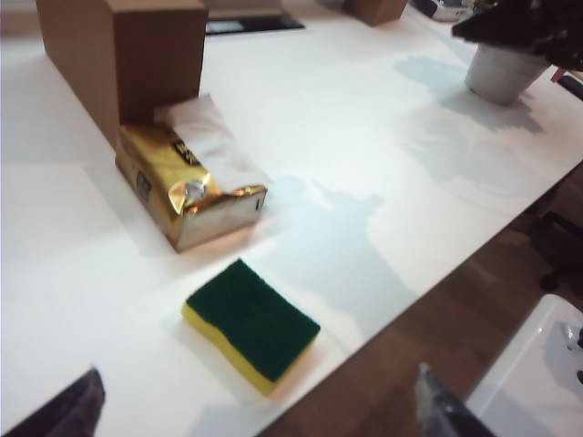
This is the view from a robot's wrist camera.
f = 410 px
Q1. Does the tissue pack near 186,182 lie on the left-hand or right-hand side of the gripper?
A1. Left

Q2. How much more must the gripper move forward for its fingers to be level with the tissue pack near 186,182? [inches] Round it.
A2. Approximately 12 in

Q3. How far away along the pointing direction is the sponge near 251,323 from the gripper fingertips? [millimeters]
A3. Approximately 199 mm

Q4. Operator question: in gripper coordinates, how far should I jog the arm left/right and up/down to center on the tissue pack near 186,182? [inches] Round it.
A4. 4 in left, 3 in down

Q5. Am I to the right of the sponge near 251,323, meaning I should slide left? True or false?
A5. True

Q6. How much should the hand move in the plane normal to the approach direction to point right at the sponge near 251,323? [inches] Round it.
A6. 1 in left, 7 in down

